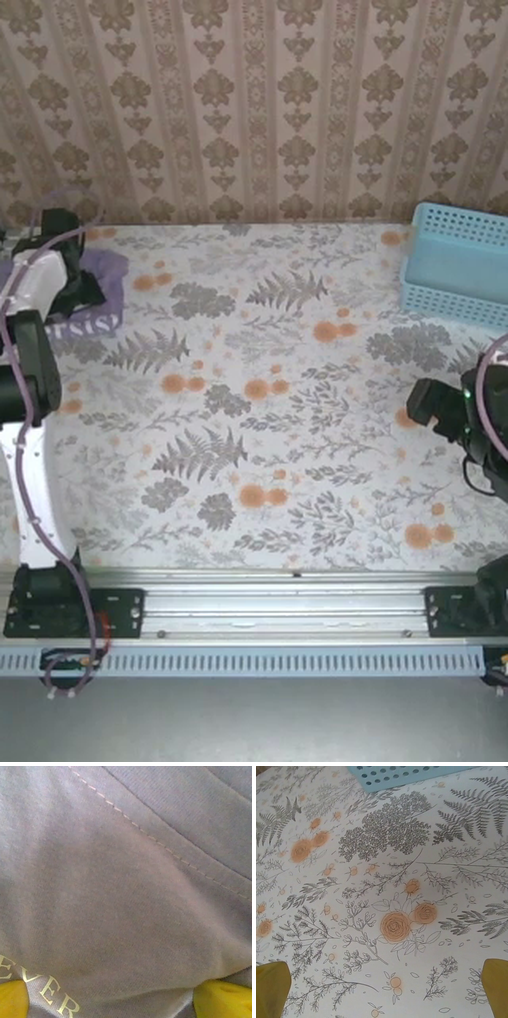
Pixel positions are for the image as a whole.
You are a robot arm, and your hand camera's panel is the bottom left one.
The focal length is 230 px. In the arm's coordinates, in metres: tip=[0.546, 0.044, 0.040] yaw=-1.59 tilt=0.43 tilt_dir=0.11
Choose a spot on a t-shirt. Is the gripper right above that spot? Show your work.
T-shirt: pixel (103, 882)
Where the gripper would land: (110, 989)
Offset right in the image ≈ -0.001 m
Offset up in the image ≈ 0.043 m
Image right, in the arm's axes = (cos(yaw), sin(yaw)) = (cos(-1.59), sin(-1.59)) = (-0.019, -1.000)
Image up, in the arm's axes = (-sin(yaw), cos(yaw)) = (1.000, -0.019)
Move = offset right × image right + offset up × image up = -0.001 × (-0.019, -1.000) + 0.043 × (1.000, -0.019) = (0.043, 0.000) m
Goal = tip + move = (0.546, 0.044) + (0.043, 0.000) = (0.589, 0.044) m
Length of the move = √(0.043² + 0.000²) = 0.043 m
Lined up (within 0.02 m)? 0.043 ≥ 0.02, so no
